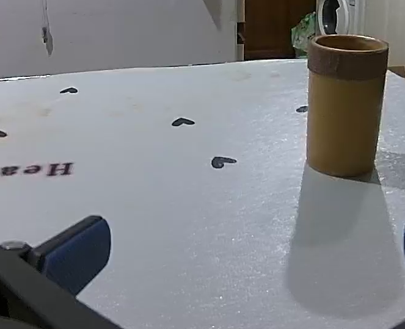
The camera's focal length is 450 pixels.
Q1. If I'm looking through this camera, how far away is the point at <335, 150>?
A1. 399 mm

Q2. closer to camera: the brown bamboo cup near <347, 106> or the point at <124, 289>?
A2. The point at <124, 289>

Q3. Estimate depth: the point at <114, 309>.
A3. 272 mm

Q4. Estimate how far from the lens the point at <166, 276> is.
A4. 299 mm

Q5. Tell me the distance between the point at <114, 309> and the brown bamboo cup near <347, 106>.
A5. 251 mm

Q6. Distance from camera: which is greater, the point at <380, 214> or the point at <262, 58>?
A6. The point at <262, 58>

